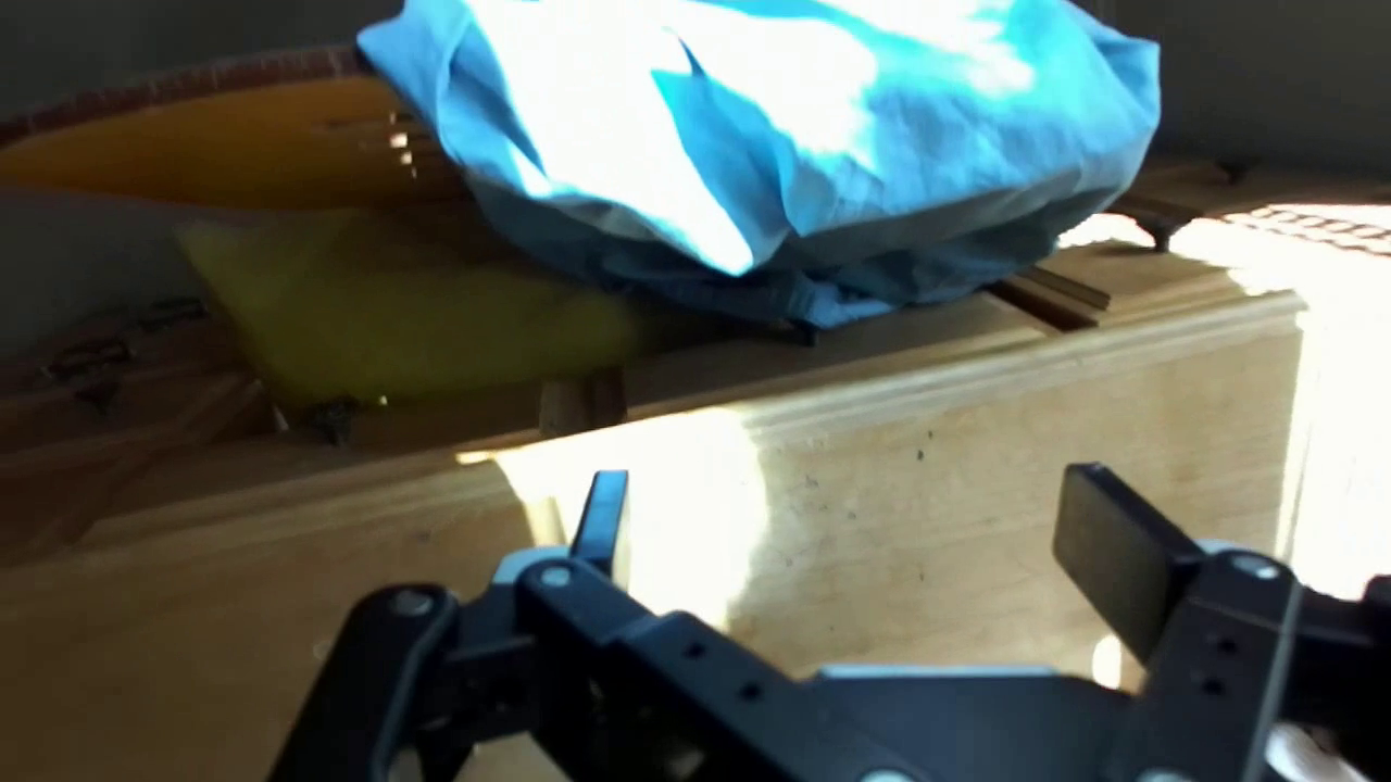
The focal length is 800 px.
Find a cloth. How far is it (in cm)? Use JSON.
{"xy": [809, 161], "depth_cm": 26.9}
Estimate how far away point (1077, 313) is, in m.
0.419
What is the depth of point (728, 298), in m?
0.471
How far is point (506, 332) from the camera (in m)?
0.530
